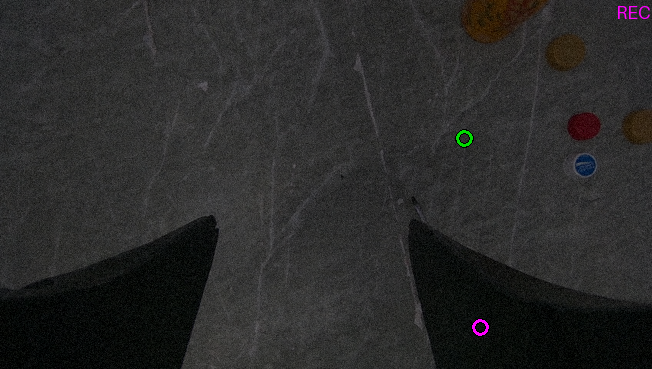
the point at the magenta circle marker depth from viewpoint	0.080 m.
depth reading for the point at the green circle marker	0.386 m.
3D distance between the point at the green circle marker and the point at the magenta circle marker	0.342 m.
